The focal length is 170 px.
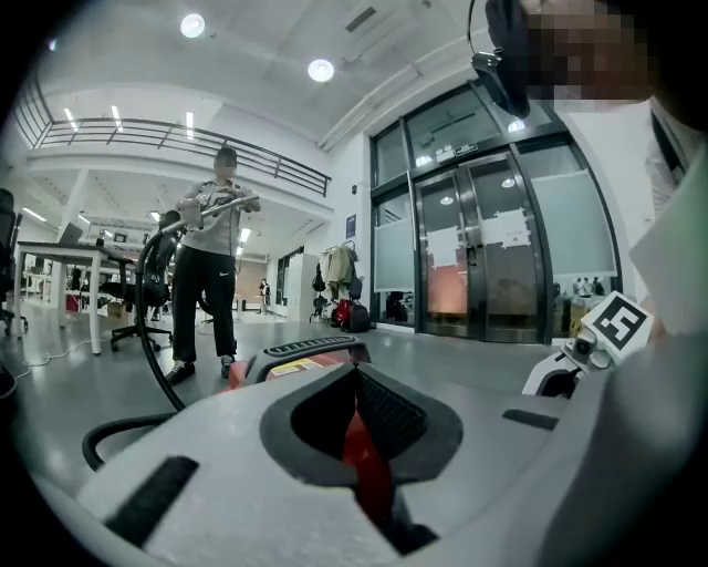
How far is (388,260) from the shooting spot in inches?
118.84

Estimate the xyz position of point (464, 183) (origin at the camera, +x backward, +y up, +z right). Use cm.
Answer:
(-196.2, 144.7, 159.6)

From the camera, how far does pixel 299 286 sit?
392.8 centimetres

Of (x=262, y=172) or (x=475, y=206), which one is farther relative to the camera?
(x=262, y=172)

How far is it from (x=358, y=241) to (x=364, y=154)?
7.300ft

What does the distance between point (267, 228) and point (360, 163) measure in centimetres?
344.7

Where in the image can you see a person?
(211,267)

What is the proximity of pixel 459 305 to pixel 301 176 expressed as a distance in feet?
14.19

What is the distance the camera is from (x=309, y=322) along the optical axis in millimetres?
3341

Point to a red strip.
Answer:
[365,466]

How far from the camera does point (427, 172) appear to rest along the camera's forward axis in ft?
7.72

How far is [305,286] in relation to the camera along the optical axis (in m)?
3.90

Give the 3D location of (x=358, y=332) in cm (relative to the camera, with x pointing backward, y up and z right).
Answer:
(-255.0, -79.1, 7.1)

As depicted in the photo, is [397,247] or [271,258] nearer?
[397,247]

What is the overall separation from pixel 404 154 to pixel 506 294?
3078 mm

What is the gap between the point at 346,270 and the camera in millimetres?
2734

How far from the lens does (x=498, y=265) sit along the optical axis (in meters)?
1.66

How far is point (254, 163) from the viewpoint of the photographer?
284.8 centimetres

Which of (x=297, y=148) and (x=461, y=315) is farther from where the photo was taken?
(x=297, y=148)
